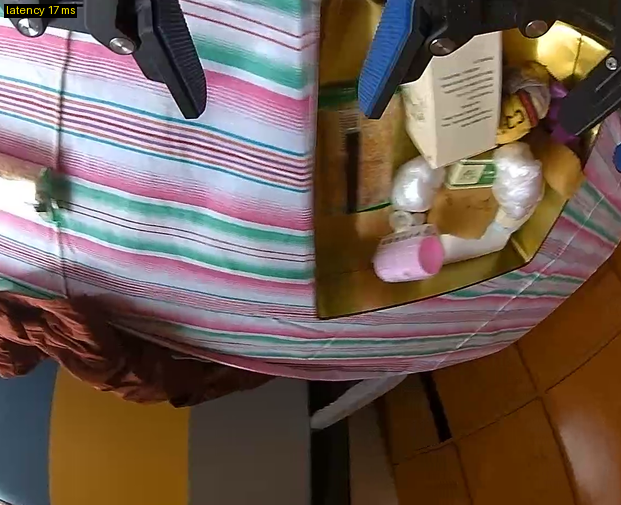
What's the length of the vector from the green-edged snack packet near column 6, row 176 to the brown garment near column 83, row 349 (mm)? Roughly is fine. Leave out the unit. 211
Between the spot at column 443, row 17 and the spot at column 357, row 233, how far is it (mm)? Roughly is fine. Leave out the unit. 260
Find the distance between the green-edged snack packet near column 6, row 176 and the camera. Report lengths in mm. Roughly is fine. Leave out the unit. 177
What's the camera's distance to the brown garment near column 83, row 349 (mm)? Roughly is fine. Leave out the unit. 304
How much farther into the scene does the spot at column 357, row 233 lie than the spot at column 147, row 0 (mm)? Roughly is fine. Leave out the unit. 264
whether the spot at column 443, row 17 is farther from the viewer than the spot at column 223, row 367 Nope
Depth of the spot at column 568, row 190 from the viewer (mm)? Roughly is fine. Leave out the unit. 241
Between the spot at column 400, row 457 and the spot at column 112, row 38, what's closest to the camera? spot at column 112, row 38
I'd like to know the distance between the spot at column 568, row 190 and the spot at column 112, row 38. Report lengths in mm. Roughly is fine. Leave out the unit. 342
